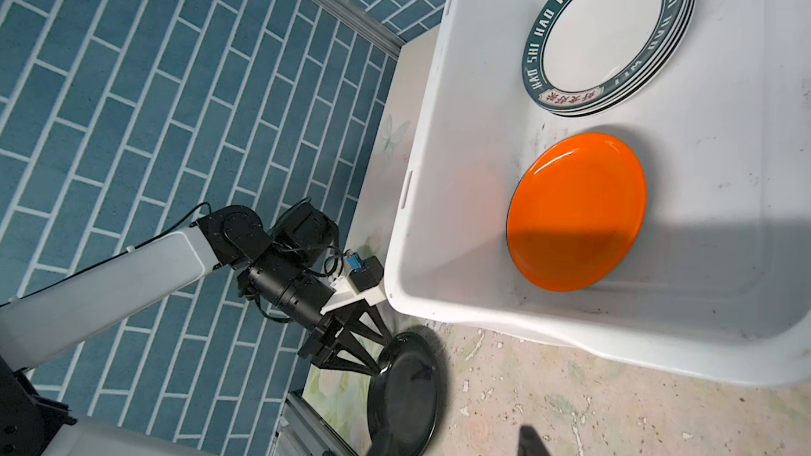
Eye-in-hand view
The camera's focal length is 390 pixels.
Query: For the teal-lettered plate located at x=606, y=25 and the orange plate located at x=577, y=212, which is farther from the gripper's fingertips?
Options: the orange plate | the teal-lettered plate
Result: the teal-lettered plate
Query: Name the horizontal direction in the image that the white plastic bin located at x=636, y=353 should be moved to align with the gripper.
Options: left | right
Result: left
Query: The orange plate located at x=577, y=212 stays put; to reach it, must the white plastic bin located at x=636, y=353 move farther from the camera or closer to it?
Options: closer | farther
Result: farther
